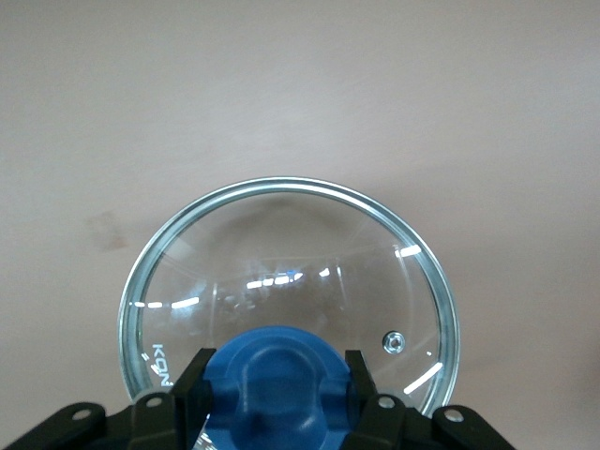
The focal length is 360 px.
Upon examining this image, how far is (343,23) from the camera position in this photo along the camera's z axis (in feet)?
0.881

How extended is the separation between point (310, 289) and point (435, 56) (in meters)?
0.201

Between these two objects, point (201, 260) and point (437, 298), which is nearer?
point (437, 298)

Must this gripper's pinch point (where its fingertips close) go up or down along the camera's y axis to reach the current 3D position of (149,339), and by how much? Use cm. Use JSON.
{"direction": "down", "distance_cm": 2.1}

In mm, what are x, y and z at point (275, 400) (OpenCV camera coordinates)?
(-11, 66, 139)

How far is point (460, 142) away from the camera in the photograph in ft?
0.931

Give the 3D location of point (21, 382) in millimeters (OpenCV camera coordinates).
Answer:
(-230, 125, 294)

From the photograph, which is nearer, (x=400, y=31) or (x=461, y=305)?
(x=400, y=31)

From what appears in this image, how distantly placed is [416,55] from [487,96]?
0.064 meters

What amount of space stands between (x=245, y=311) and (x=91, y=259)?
0.129m

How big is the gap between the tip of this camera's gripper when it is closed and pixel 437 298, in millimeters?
92

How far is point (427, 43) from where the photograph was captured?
273 mm

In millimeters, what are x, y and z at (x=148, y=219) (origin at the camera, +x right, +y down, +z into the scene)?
(-120, -7, 281)

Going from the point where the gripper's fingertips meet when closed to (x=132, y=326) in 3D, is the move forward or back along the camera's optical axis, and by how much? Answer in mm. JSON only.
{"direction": "forward", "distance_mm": 22}

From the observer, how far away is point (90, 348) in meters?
0.293

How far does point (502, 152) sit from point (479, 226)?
6.1 cm

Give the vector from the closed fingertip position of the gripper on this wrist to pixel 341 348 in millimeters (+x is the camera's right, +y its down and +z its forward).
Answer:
(40, 30, 118)

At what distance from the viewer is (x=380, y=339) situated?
0.281m

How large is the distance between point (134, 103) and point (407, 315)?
0.263 m

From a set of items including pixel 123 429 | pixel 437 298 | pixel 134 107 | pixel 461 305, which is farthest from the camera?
pixel 461 305

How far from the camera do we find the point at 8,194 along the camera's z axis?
0.898 feet

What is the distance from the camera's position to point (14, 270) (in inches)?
11.09

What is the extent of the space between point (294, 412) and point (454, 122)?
24.2 centimetres

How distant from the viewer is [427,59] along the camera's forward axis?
0.900 feet

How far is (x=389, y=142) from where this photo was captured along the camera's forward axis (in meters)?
0.281

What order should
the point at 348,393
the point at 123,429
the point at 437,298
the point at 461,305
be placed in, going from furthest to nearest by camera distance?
1. the point at 461,305
2. the point at 437,298
3. the point at 348,393
4. the point at 123,429

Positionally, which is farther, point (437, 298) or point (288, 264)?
point (288, 264)
